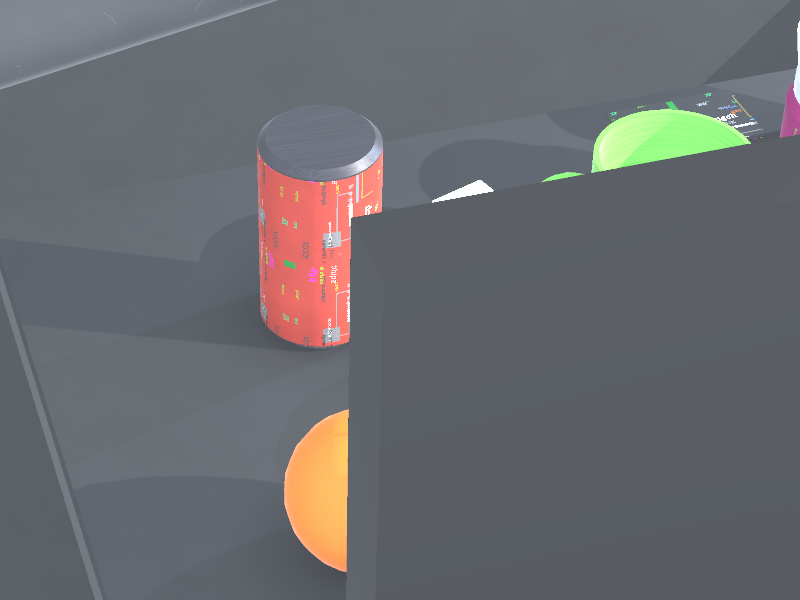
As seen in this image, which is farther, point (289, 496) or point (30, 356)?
point (30, 356)

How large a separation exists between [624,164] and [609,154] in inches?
0.75

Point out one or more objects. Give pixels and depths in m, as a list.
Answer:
- can (312, 217): 1.145 m

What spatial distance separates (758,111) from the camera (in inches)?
54.83

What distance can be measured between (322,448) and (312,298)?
152 mm

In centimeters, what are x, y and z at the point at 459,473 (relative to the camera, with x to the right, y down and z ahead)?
(1.2, 3.5, 44.6)

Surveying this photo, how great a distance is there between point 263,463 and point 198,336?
4.21 inches

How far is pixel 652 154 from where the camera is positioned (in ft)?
4.012

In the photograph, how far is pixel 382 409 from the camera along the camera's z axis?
16.82 inches

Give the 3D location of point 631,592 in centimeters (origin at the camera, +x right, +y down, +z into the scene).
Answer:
(5.1, 6.5, 48.8)

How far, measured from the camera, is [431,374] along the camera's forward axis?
1.396 ft

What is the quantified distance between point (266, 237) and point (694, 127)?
0.797 feet

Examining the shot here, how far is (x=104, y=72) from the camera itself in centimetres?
162.8

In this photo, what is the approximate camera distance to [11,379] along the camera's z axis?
1.784 m

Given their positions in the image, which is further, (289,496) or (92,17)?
(289,496)

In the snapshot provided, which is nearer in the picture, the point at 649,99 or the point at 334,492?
the point at 334,492

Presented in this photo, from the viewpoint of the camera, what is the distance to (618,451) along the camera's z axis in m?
0.457

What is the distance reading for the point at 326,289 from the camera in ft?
3.859
